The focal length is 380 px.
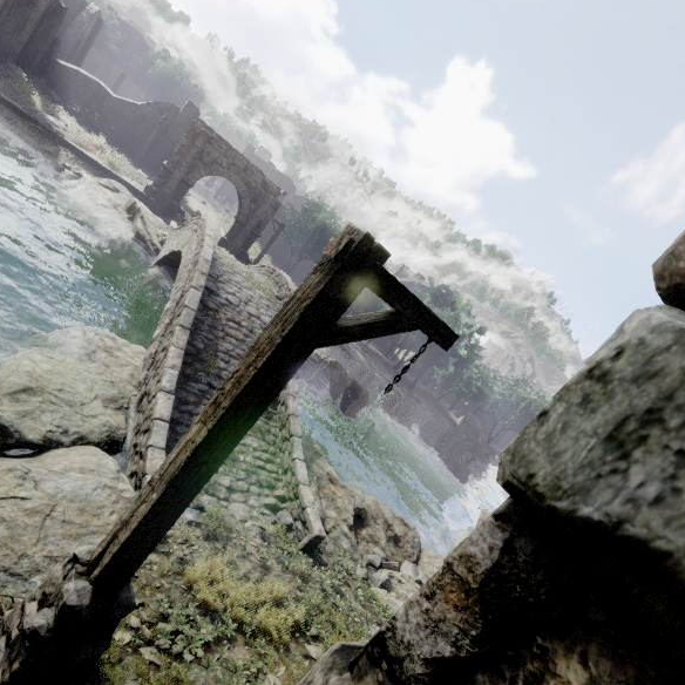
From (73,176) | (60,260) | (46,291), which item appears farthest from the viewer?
(73,176)

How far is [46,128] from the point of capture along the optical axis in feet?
67.9

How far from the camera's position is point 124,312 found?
1510 centimetres

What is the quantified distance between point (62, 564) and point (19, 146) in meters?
23.6

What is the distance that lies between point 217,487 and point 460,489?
29527 mm

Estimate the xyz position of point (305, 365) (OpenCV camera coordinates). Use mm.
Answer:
(-2423, 1440, 24381)

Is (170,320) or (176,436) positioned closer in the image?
(176,436)

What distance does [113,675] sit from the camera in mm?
3690

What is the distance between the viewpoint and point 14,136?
18.8 m

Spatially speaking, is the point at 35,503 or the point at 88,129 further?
the point at 88,129

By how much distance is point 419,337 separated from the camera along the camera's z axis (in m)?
43.9

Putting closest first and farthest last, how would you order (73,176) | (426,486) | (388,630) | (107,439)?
(388,630) < (107,439) < (73,176) < (426,486)

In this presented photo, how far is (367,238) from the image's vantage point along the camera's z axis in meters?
2.53

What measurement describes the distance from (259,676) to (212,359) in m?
7.30

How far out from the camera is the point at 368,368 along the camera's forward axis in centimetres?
3745

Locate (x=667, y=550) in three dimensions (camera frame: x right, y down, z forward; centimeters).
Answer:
(58, 37, 69)

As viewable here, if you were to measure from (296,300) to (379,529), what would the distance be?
10.8 m

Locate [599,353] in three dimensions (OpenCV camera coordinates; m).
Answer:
(0.61, 0.02, 0.89)

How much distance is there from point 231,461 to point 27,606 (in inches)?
234

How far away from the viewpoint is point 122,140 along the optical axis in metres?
31.3

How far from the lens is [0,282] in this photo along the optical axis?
36.7ft

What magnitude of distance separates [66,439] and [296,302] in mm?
6228

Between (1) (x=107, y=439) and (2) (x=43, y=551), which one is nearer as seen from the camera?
(2) (x=43, y=551)
